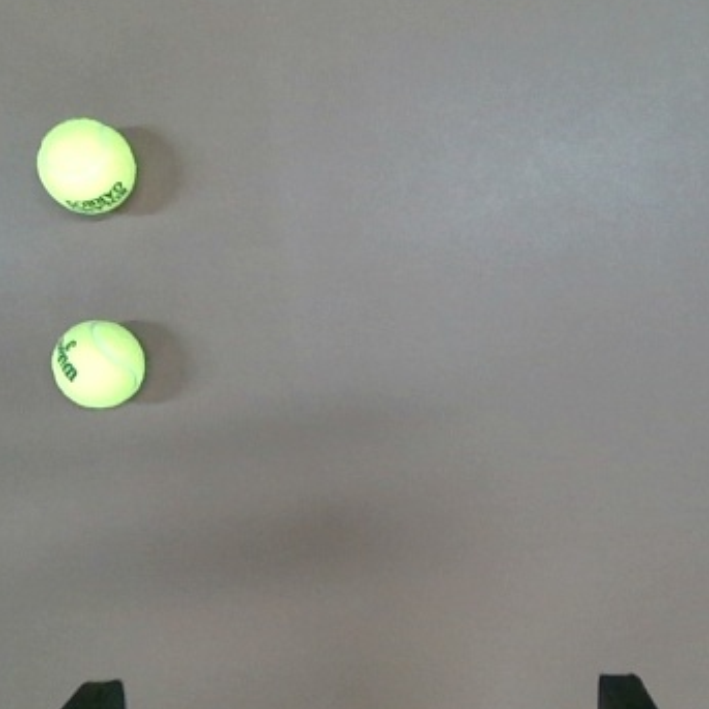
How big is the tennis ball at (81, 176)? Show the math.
Real size: about 6.5 cm
Opposite edges: (66, 207), (106, 127)
Size in the image = sqrt((106 - 66)^2 + (207 - 127)^2) = 89 px
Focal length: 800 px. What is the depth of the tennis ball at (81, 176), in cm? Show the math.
Distance = focal length * real size / size in the image = 800 * 6.5 / 89 = 58.4 cm
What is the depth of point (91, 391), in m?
0.60
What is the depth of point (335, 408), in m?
0.66
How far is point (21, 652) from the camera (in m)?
0.69
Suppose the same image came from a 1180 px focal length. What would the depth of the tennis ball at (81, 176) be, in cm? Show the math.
Distance = focal length * real size / size in the image = 1180 * 6.5 / 89 = 86.2 cm
